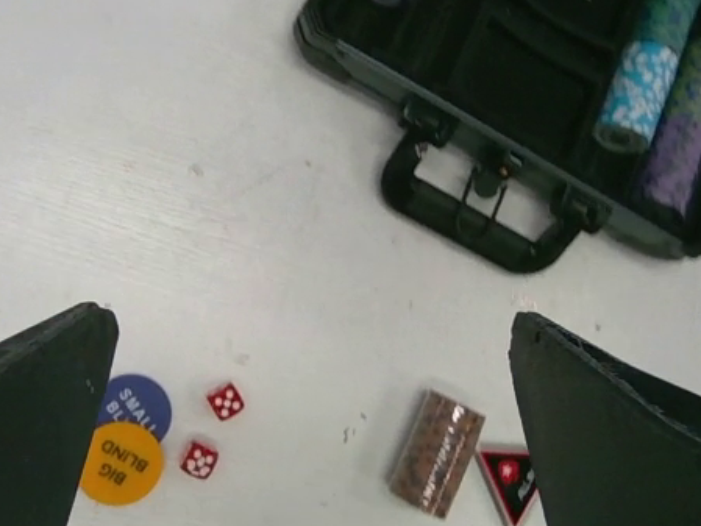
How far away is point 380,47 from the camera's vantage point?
1.394 feet

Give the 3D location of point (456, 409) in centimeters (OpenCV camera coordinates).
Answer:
(6.5, 9.0, 41.9)

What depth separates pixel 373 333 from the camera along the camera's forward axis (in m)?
0.443

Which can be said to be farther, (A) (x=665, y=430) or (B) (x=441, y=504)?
(B) (x=441, y=504)

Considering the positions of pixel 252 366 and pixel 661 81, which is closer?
pixel 252 366

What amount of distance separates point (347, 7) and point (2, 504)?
1.241 ft

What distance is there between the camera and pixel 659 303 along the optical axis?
51.0 cm

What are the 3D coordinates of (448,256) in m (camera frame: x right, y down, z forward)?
(0.066, -0.005, 0.462)

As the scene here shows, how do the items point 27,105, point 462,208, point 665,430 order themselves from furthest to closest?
point 462,208, point 27,105, point 665,430

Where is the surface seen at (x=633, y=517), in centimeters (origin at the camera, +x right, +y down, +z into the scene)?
(3.7, 3.3, 8.9)

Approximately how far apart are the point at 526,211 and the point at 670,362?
0.530ft

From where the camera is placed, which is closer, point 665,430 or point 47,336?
point 665,430

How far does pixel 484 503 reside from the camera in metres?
0.457

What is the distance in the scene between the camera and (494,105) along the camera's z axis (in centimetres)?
46.7

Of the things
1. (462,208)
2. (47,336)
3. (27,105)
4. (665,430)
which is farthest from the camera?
(462,208)

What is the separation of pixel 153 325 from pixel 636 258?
1.142ft

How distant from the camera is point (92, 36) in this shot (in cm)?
40.2

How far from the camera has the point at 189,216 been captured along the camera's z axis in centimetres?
41.2

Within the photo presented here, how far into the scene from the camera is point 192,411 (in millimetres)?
406

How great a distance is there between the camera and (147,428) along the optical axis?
39.4cm

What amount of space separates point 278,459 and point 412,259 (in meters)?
0.154

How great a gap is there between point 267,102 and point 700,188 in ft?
1.006

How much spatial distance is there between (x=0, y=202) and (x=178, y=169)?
0.103m
